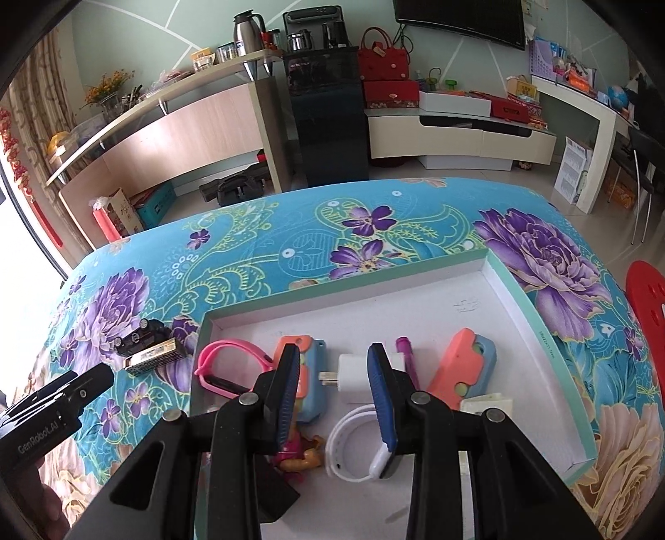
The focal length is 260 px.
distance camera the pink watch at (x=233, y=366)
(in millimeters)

212 mm or so.

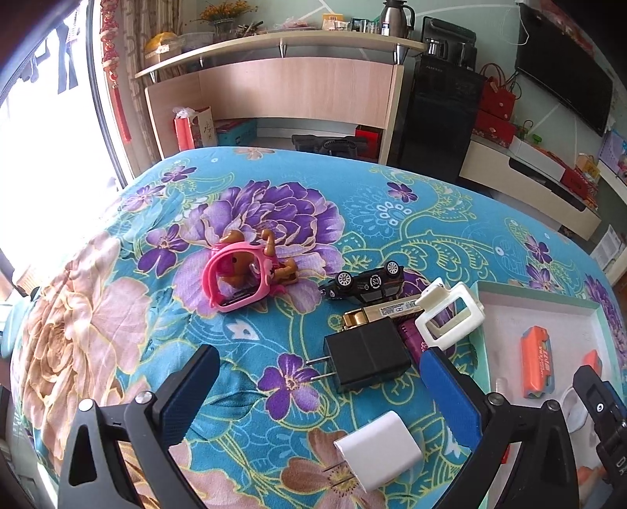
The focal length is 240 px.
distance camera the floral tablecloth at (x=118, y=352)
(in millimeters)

154 mm or so.

